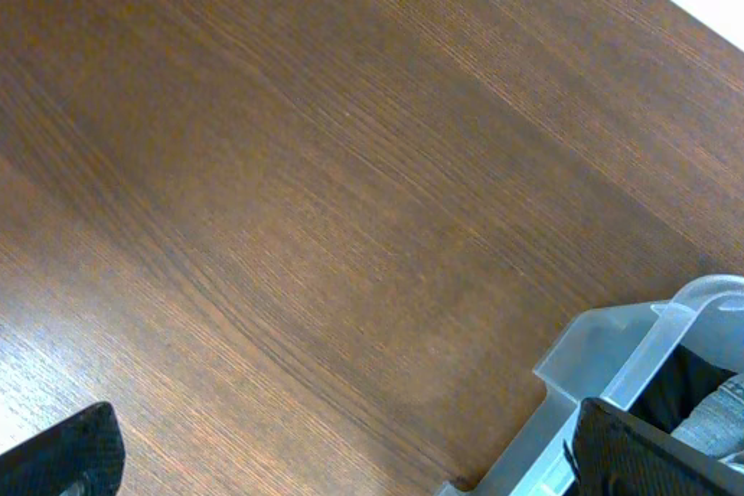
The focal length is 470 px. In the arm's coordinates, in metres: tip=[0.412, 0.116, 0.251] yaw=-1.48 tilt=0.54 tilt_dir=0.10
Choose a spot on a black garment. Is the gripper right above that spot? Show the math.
Black garment: pixel (688, 379)
Spot straight below the gripper: (353, 335)
Error right in the picture ≈ 0.205 m
Error up in the picture ≈ -0.022 m
Picture right, in the arm's axes = (cos(yaw), sin(yaw)) = (cos(-1.48), sin(-1.48)) = (0.091, -0.996)
Picture up, in the arm's axes = (-sin(yaw), cos(yaw)) = (0.996, 0.091)
Move = error right × picture right + error up × picture up = 0.205 × (0.091, -0.996) + (-0.022) × (0.996, 0.091) = (-0.003, -0.206) m
Target = tip + move = (0.412, 0.116) + (-0.003, -0.206) = (0.409, -0.090) m
Distance to move = √((-0.003)² + (-0.206)²) = 0.206 m
Lined up (within 0.02 m)? 0.206 ≥ 0.02, so no
